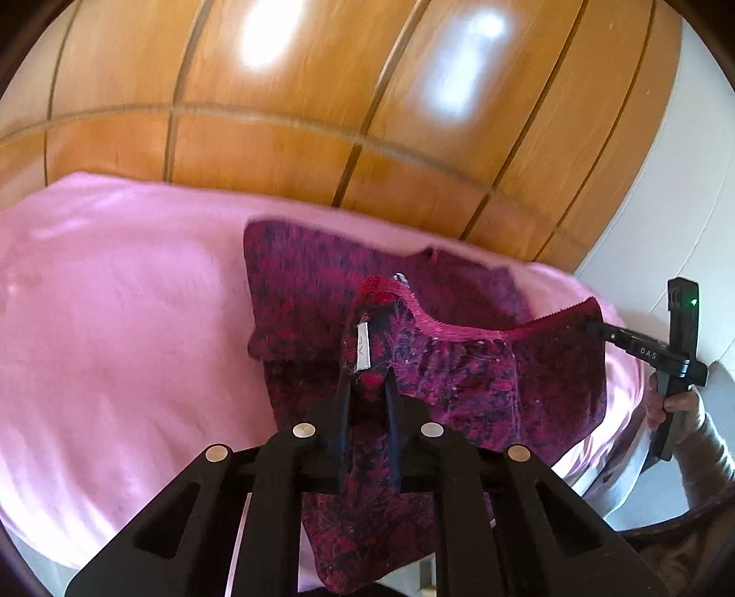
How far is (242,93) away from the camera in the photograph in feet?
1.281

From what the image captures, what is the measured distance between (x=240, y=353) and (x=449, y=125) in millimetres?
621

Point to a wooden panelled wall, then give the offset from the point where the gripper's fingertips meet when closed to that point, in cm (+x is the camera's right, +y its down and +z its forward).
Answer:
(368, 115), offset (0.1, -41.8, 36.3)

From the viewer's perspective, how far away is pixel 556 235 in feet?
2.927

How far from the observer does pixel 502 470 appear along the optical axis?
0.061 m

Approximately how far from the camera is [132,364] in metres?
0.176

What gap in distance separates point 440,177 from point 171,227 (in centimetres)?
59.7

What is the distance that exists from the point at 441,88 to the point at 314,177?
34.7cm

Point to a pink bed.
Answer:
(115, 322)

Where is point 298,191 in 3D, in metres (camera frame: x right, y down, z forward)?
(-0.154, -0.247, 0.585)

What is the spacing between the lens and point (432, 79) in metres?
0.448

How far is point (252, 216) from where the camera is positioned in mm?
426

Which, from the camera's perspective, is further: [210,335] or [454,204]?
[454,204]

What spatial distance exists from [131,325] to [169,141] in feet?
1.440

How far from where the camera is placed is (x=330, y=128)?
1.636 feet

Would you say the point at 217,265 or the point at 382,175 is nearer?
the point at 217,265

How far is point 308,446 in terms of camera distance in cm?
7.0

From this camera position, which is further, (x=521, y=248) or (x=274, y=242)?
(x=521, y=248)

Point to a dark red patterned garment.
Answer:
[460, 368]

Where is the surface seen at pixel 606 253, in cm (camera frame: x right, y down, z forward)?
(110.5, -22.8, 96.0)

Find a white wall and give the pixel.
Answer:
[680, 207]

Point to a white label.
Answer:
[362, 347]
